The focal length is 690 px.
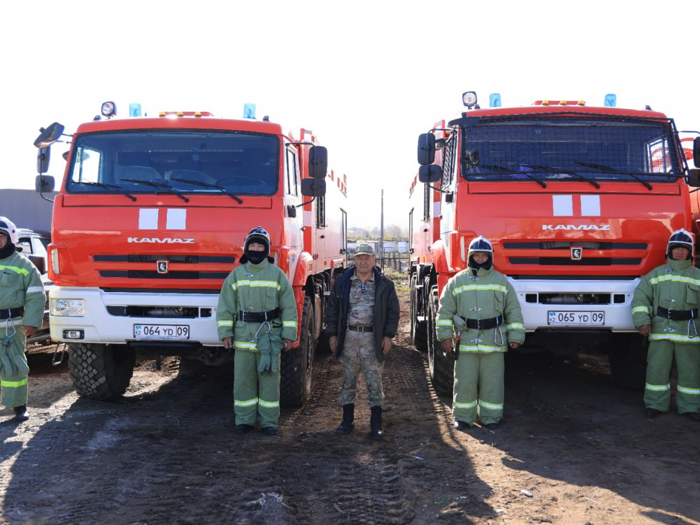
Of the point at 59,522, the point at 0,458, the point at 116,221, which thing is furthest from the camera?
the point at 116,221

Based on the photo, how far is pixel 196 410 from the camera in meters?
6.74

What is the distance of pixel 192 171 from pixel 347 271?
68.6 inches

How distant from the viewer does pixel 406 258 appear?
3749 cm

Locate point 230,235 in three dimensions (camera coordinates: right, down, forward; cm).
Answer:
(-104, -23, 600)

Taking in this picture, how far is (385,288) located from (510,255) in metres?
1.23

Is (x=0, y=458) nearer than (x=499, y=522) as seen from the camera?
No

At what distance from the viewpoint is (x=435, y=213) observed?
25.8 feet

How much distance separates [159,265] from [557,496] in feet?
12.1

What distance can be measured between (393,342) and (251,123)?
611 cm

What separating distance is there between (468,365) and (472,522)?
2224 millimetres

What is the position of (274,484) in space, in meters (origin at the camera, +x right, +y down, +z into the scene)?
(-0.50, 1.46, 4.52)

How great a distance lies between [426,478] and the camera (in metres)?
4.67

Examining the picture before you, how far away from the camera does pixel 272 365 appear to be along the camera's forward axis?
5.82 meters

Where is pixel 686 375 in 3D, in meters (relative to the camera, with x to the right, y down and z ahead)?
(3.02, 1.01, 6.16)

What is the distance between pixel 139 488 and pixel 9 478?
3.03 feet

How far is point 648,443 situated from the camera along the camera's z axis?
5.47 m

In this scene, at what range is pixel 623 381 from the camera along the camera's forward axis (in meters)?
7.52

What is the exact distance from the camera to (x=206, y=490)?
4379mm

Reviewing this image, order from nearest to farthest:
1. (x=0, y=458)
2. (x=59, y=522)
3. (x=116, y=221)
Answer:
(x=59, y=522) → (x=0, y=458) → (x=116, y=221)

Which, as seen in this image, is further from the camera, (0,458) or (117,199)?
(117,199)

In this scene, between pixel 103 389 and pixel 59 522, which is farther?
pixel 103 389

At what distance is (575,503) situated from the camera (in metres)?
4.18
